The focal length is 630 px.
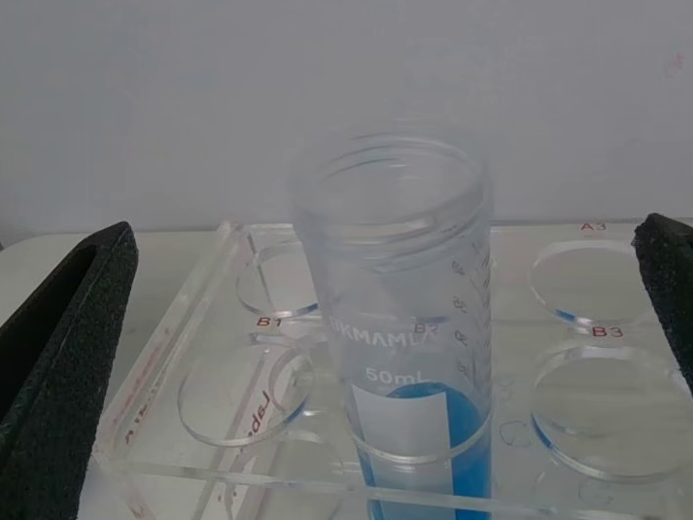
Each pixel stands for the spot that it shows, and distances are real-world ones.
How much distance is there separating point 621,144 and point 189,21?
178 millimetres

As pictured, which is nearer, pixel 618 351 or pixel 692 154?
pixel 618 351

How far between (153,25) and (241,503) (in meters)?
0.19

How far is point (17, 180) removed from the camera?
0.33 meters

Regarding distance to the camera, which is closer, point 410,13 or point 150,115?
point 410,13

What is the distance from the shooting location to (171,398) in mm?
256

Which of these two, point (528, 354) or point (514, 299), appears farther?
point (514, 299)

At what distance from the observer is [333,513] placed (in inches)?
6.48

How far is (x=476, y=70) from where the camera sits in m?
0.24

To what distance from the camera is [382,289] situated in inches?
3.52

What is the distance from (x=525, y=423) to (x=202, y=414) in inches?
5.05

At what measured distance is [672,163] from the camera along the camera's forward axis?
245 mm

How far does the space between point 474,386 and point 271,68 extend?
0.19m

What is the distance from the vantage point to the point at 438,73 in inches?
9.54

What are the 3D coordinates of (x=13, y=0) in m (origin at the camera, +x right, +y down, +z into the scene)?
(-0.141, -0.110, 0.261)

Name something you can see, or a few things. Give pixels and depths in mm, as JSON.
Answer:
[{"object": "blue-pigment test tube", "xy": [415, 418], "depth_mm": 106}]

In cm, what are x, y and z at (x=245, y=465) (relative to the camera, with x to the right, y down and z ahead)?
(-3.1, 6.2, 18.9)

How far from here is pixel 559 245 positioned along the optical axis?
0.809ft
